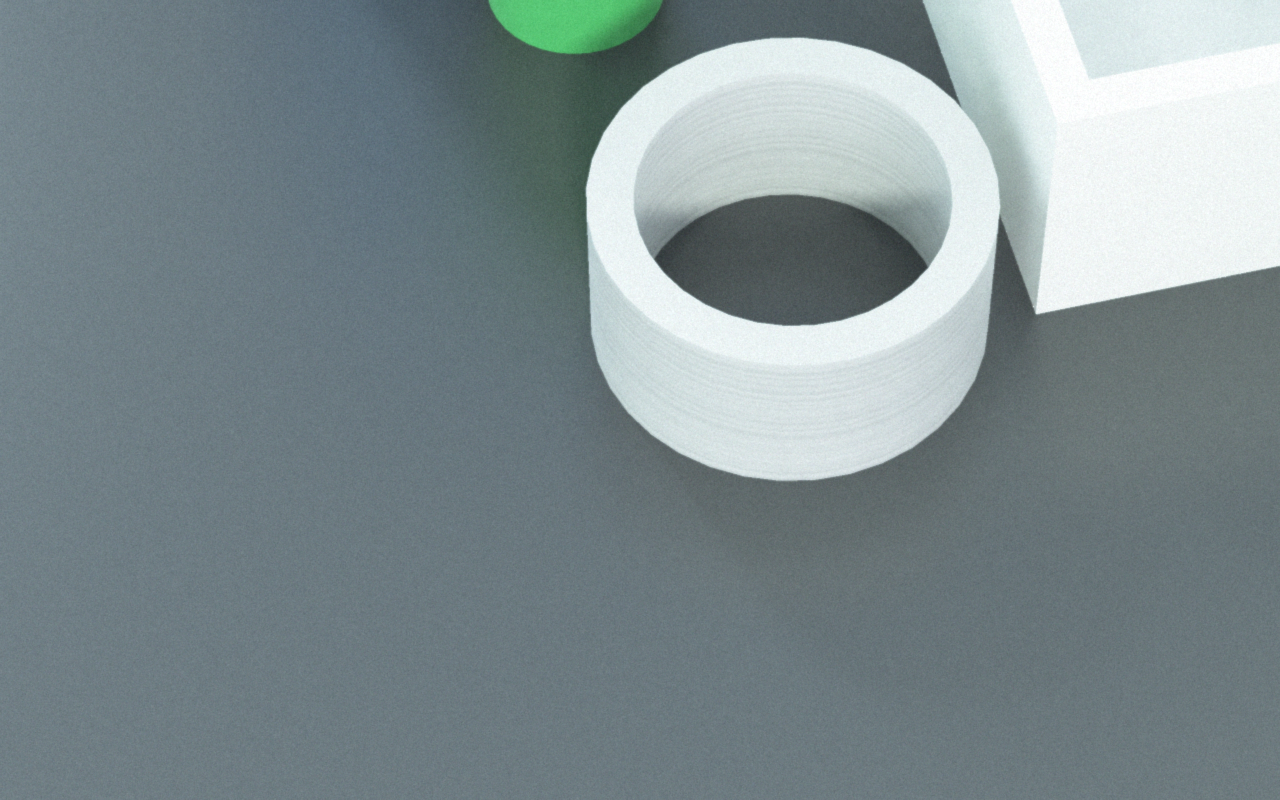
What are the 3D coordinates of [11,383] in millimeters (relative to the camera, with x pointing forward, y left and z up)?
(989, 154, 4)

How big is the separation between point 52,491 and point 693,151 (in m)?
0.177

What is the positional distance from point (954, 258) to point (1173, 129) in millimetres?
60

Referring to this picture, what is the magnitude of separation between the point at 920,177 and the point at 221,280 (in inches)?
6.93

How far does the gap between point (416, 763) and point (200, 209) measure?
172 mm

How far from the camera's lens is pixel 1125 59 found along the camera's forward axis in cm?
103.9

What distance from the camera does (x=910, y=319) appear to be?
937 mm

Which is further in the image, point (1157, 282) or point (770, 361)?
point (1157, 282)

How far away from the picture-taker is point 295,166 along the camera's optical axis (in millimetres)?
1027

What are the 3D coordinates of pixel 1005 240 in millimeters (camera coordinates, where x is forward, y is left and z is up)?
(1010, -92, 40)

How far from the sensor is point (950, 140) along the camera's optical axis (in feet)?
3.174

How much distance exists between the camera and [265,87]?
104.2cm

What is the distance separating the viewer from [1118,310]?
0.998m

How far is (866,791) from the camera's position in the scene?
3.021 feet

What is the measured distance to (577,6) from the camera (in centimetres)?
102.8

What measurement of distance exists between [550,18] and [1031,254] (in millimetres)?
142

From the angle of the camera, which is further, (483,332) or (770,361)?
(483,332)

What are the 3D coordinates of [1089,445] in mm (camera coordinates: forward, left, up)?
(975, -109, -11)

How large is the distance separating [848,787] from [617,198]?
151 millimetres

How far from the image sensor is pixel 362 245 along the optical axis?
1.012 metres
